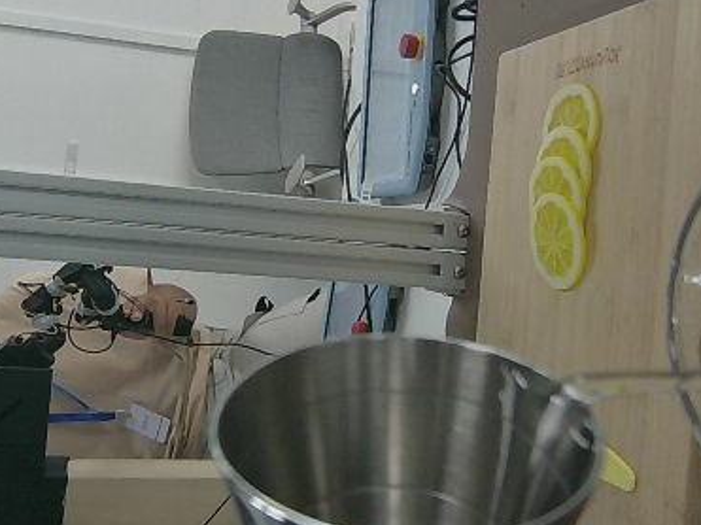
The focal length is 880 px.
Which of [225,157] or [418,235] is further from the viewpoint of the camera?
[225,157]

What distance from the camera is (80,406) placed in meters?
1.690

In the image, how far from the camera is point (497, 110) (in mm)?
637

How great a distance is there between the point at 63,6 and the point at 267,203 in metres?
2.073

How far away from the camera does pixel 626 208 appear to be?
19.06 inches

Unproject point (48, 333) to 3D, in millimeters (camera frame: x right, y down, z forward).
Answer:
(-435, 102, 1255)

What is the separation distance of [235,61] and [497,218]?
197.6 cm

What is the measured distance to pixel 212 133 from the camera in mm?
2417

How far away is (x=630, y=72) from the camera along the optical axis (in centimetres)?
48.7

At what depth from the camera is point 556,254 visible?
1.762 ft

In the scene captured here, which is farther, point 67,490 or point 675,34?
point 67,490

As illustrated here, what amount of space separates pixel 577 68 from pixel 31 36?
2216 millimetres

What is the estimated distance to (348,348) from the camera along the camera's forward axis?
0.230 meters

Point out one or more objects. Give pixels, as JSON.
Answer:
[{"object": "jigger", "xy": [409, 491]}]

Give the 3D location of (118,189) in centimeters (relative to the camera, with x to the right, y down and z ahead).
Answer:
(-16.5, -5.2, 61.9)

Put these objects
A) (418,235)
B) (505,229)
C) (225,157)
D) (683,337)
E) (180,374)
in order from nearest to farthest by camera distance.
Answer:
(683,337), (505,229), (418,235), (180,374), (225,157)

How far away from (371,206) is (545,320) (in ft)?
0.576

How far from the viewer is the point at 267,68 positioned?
98.10 inches
